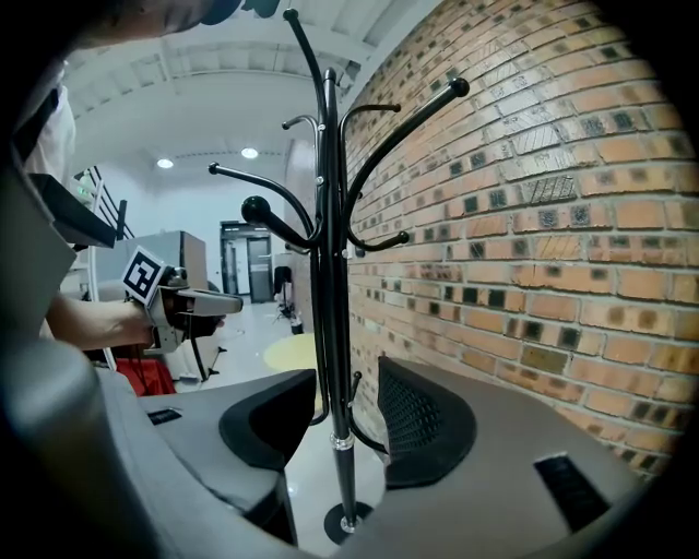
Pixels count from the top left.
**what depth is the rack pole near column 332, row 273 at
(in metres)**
0.219m

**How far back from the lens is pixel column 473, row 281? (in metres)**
0.399m

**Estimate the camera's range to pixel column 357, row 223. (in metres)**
0.954m

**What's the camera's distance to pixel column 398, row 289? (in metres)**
0.695m

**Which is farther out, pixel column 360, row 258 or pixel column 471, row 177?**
pixel column 360, row 258

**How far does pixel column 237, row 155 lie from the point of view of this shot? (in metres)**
3.913m

